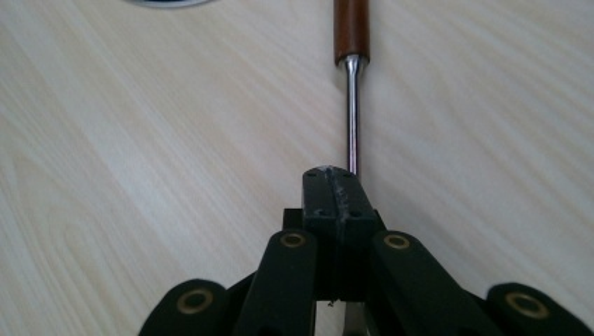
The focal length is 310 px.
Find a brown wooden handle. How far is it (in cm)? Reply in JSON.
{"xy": [348, 18], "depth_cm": 14.7}
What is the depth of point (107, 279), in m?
0.15
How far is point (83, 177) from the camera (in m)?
0.16
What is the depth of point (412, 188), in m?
0.14
